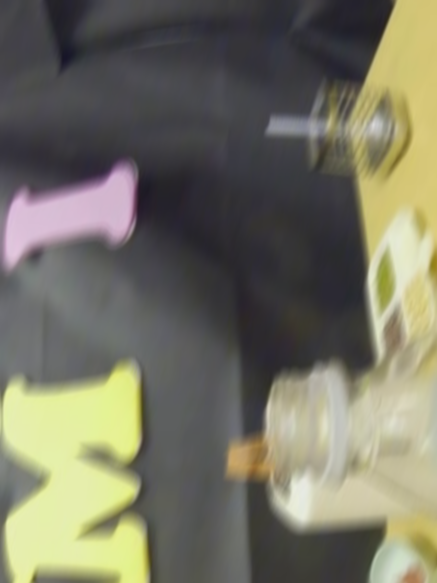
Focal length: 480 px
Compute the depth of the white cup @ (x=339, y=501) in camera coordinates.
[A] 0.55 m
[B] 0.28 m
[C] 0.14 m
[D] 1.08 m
[B] 0.28 m
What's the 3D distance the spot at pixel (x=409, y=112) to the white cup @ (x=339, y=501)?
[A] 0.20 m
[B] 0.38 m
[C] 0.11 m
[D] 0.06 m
[B] 0.38 m
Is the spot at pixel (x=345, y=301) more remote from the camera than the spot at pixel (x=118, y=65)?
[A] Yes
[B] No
[B] No
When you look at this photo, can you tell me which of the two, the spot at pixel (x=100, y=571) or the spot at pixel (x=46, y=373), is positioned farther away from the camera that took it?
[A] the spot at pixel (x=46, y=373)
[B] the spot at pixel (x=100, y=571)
[A] the spot at pixel (x=46, y=373)
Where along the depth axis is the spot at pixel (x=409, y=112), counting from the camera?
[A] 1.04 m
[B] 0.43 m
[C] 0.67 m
[B] 0.43 m
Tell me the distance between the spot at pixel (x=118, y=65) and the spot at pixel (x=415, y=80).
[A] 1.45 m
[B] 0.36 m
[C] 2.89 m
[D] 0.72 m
[D] 0.72 m
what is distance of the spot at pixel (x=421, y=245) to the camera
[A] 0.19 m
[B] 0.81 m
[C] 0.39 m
[C] 0.39 m
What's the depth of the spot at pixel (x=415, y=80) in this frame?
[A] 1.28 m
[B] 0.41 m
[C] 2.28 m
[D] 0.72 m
[B] 0.41 m
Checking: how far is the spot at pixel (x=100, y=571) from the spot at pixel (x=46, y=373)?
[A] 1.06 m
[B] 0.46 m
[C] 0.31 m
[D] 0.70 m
[C] 0.31 m
